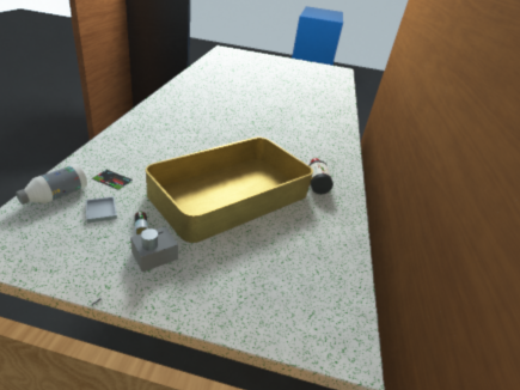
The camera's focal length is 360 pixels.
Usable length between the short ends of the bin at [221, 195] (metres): 0.361 metres
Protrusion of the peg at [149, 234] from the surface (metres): 0.028 metres
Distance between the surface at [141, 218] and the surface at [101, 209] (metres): 0.111 metres
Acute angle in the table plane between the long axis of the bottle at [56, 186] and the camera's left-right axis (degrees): 52 degrees
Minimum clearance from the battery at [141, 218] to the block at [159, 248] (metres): 0.031 metres
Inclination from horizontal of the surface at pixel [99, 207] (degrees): 2 degrees
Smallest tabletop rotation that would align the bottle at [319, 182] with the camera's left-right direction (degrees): 88 degrees
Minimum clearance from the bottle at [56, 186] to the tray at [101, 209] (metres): 0.040 metres
